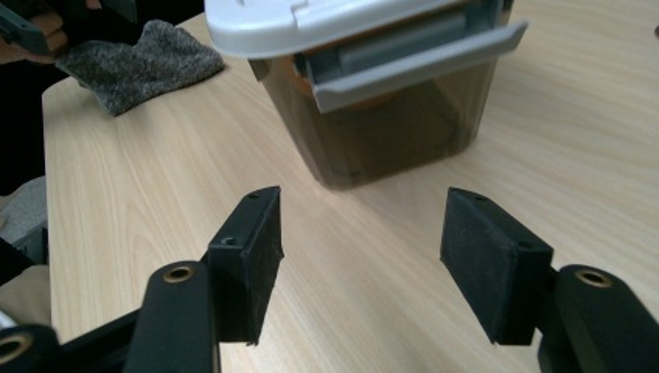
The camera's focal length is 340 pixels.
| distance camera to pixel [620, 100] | 24.2 centimeters. |
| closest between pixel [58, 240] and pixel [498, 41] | Pixel [498, 41]. |
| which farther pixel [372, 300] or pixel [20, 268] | Pixel [20, 268]. |
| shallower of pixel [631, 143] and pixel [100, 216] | Pixel [631, 143]. |
